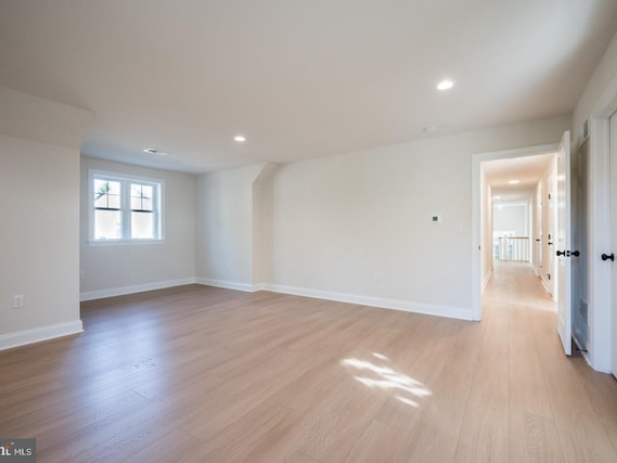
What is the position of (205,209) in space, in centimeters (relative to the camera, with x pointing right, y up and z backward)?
(-228, 48, -637)

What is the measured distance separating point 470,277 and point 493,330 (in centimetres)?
67

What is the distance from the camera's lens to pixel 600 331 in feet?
7.48

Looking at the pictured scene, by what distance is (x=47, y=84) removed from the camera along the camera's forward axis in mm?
2467

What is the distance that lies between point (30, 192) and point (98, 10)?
2.39 meters

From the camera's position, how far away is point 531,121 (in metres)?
3.33

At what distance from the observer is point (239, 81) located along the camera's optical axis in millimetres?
2450

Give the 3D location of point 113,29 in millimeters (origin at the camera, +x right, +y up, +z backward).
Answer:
(-1224, 1265, -1801)

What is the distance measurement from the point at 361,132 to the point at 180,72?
2.23 meters

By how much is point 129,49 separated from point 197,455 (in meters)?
2.56

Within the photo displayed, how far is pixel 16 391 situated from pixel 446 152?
191 inches

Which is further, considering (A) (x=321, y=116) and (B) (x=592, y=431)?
(A) (x=321, y=116)

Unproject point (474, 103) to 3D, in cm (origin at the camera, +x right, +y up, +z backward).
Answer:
(166, 128, -287)

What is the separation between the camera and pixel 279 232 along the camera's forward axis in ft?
18.2

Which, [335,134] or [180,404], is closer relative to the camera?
[180,404]

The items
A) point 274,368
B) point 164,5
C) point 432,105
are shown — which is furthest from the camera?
point 432,105

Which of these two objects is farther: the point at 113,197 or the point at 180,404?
the point at 113,197

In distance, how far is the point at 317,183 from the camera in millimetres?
5028

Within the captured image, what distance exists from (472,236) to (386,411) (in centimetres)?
267

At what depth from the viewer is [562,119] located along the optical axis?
3177 millimetres

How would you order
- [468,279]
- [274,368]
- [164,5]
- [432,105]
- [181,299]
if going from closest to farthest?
[164,5] < [274,368] < [432,105] < [468,279] < [181,299]

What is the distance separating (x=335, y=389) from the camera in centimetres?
208

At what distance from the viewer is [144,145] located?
4274 millimetres
